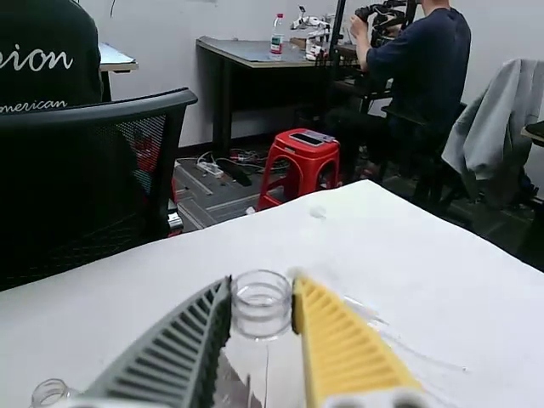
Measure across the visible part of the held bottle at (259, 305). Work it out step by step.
Actual span ≈ 2.0 cm
Edge pixels: (232, 305), (291, 305)
Span in pixels = 291 − 232 = 59 px
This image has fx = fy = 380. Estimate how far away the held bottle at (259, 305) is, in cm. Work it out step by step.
Depth = focal length × actual span ÷ span in pixels = 380 × 2.0 ÷ 59 = 12.9 cm
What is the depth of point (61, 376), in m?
0.358
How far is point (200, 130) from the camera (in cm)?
245.2
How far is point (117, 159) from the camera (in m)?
0.596
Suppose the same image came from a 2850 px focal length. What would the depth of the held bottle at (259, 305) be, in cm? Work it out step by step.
Depth = focal length × actual span ÷ span in pixels = 2850 × 2.0 ÷ 59 = 96.6 cm
